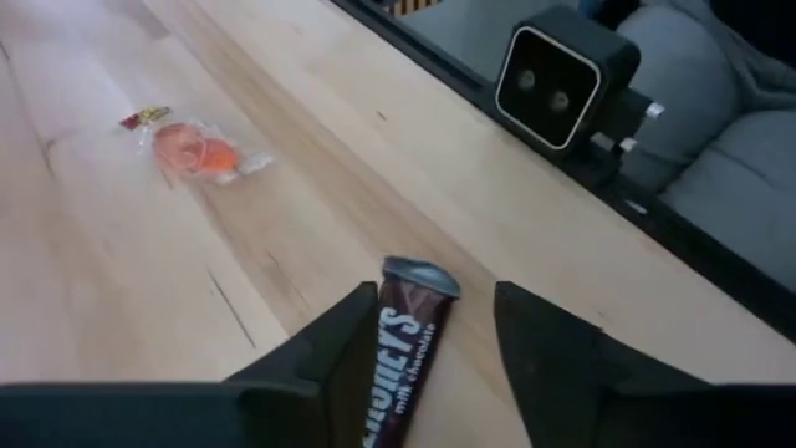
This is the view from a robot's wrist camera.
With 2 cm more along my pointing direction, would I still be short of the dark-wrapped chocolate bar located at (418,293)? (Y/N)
Y
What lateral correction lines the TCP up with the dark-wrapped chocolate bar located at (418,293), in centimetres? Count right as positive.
-0.4
